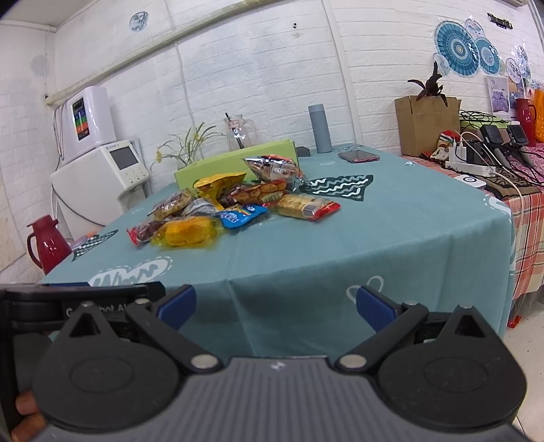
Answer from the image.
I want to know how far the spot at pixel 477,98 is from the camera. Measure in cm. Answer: approximately 89.7 centimeters
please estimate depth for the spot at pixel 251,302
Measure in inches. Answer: approximately 10.1 inches
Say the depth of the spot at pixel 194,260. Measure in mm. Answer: approximately 311 millimeters
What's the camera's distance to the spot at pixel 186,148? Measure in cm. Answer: approximately 94.0 centimeters
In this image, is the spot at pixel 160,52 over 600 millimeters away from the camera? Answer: yep
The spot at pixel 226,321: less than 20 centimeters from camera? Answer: nope
